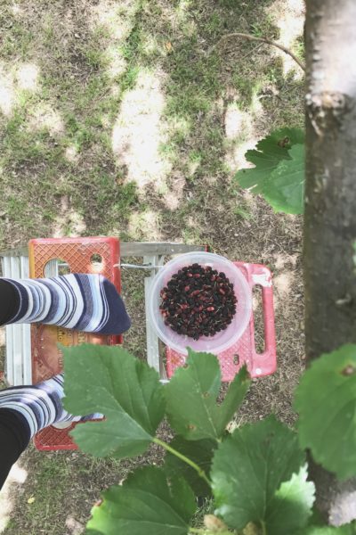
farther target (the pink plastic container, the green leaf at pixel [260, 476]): the pink plastic container
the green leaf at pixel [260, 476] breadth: 97mm
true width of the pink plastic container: 168mm
